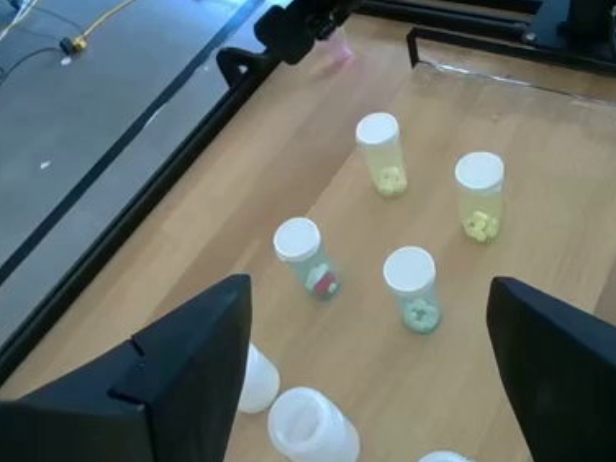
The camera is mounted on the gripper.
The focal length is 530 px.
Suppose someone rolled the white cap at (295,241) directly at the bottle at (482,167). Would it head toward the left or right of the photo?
Right.
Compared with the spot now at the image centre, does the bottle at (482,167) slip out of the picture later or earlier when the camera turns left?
Earlier.
